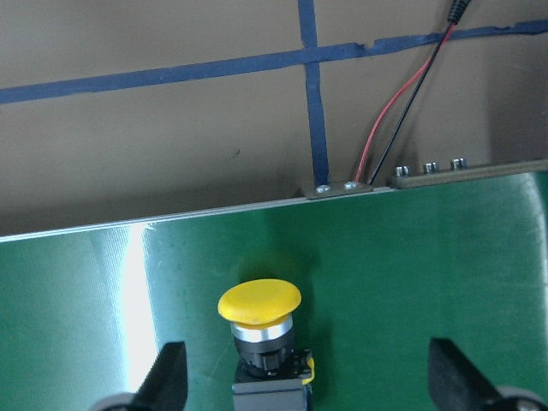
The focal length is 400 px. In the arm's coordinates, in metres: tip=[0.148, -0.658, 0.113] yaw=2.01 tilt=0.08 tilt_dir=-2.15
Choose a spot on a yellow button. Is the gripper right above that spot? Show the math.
Yellow button: at (259, 301)
Going straight down, the gripper lands at: (302, 310)
Error right in the image: about -0.020 m
Error up in the image: about 0.011 m
Image right, in the arm's axes = (cos(yaw), sin(yaw)) = (cos(2.01), sin(2.01)) = (-0.425, 0.905)
Image up, in the arm's axes = (-sin(yaw), cos(yaw)) = (-0.905, -0.425)
Move = error right * image right + error up * image up = -0.020 * (-0.425, 0.905) + 0.011 * (-0.905, -0.425) = (-0.001, -0.023) m
Goal = tip + move = (0.148, -0.658) + (-0.001, -0.023) = (0.147, -0.681) m
Distance to move = sqrt((-0.001)^2 + (-0.023)^2) = 0.023 m
Lined up (within 0.02 m)? 0.023 >= 0.02, so no
